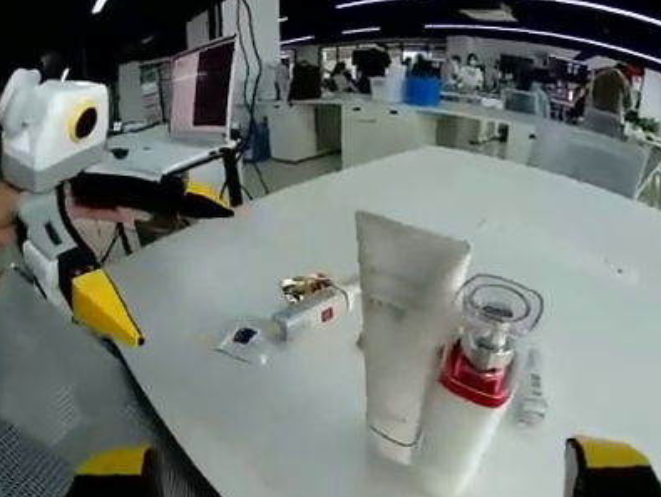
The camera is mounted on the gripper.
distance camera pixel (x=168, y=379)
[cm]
About 31.8 cm.
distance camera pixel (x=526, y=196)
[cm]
About 73.2 cm.
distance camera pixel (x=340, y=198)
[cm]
About 73.8 cm.
